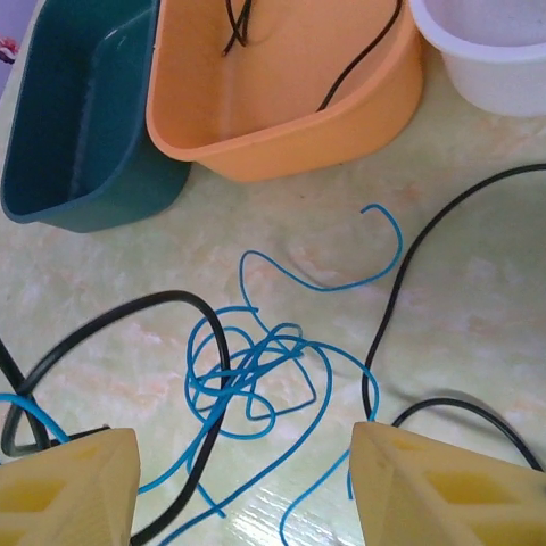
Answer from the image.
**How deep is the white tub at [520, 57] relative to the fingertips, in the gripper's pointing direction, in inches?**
4.3 inches

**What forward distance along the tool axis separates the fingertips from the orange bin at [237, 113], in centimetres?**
27.1 centimetres

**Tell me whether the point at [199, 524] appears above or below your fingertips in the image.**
Below

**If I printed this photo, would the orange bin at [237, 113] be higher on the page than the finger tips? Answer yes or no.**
Yes

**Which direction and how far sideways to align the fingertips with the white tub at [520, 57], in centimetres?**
Right: 10.2 centimetres

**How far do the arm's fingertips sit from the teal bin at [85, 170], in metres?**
0.372 metres

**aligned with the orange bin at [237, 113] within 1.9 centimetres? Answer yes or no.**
No

